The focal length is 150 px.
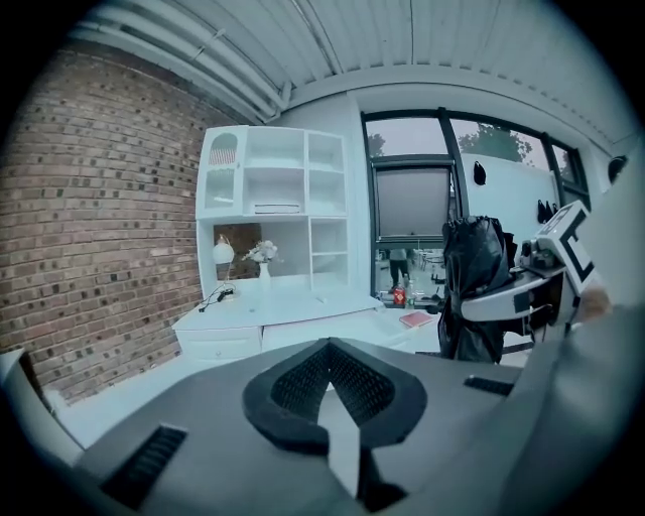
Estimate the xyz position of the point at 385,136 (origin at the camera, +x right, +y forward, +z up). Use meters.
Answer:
(0.648, 1.311, 1.347)

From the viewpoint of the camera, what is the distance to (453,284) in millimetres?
150

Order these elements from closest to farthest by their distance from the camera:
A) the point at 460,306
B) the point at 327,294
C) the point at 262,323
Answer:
the point at 460,306
the point at 262,323
the point at 327,294

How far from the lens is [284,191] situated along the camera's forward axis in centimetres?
110.0

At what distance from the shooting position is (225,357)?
53.3cm

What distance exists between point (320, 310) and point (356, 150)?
130.0 cm

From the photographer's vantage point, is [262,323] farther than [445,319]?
Yes

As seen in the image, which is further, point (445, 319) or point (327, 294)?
point (327, 294)

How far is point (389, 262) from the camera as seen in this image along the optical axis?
154.7cm

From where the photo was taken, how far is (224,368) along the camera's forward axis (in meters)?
0.060

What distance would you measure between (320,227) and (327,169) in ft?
1.515

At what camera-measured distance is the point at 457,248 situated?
0.468ft

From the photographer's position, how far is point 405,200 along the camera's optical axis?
1.392 meters

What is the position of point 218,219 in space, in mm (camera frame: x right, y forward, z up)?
(-672, 824, 263)

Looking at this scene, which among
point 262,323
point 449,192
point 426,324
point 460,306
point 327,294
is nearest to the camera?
point 460,306

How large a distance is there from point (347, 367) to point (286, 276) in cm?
112.2

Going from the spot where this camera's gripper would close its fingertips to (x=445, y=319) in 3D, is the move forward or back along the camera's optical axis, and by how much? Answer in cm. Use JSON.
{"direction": "forward", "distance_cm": 5.6}

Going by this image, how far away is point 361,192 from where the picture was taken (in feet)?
3.849

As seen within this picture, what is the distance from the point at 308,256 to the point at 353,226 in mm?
434

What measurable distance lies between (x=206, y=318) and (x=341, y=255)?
0.944 m

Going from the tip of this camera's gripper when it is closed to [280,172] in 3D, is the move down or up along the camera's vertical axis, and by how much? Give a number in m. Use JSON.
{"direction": "up", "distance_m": 0.654}

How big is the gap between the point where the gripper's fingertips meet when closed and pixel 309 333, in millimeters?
578

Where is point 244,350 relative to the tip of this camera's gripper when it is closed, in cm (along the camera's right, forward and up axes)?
(-35.8, 44.8, -33.3)

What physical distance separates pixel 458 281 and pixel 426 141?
187.8 centimetres

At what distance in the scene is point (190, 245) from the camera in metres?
0.892

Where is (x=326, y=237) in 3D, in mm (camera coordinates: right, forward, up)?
(6, 1265, 199)

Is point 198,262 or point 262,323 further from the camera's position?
point 198,262
